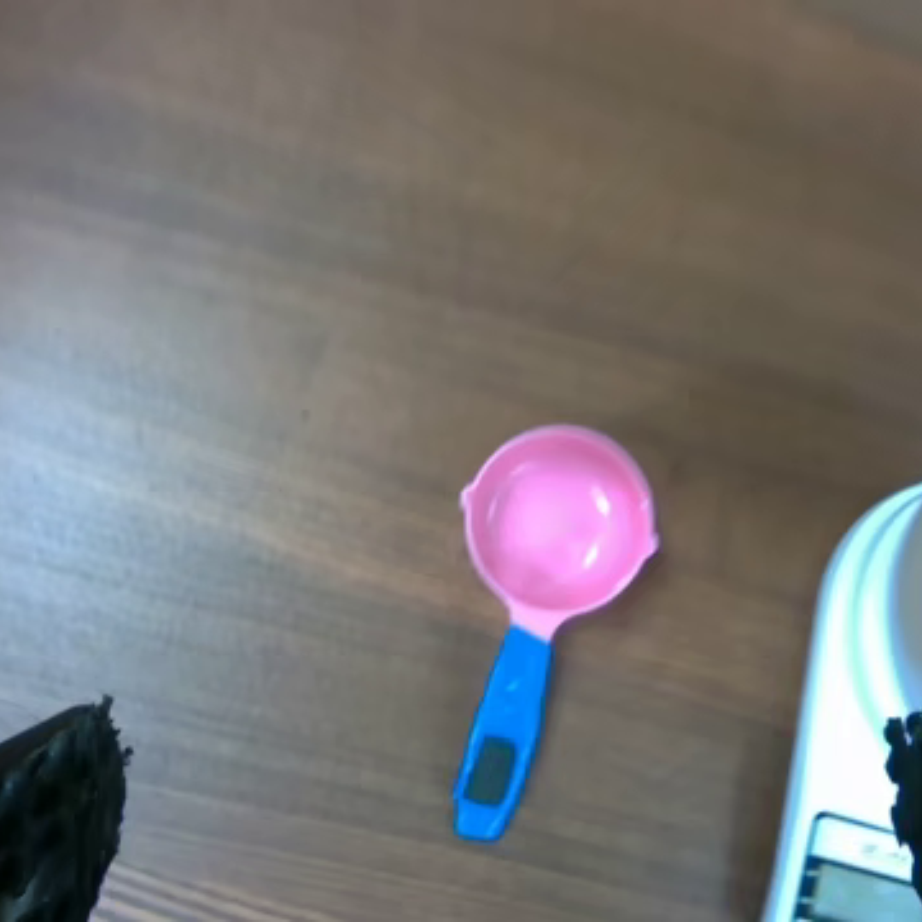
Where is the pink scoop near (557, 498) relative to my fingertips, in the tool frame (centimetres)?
Right 1.3 centimetres, down 9.7 centimetres and forward 24.2 centimetres.
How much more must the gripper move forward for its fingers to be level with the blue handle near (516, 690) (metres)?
0.181 metres.
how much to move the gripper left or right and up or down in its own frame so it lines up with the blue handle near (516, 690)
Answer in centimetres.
Left 0.4 centimetres and down 14.9 centimetres.
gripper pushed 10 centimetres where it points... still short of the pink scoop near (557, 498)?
Yes.
